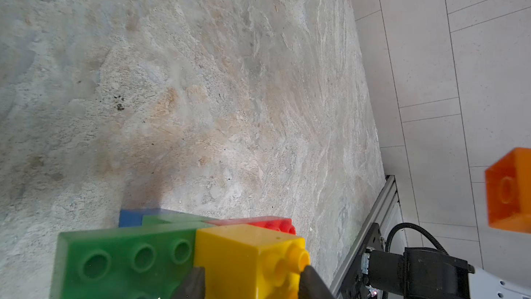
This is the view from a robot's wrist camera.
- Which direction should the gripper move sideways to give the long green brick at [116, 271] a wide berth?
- Right
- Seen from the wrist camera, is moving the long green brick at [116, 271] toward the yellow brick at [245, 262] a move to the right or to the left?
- Right
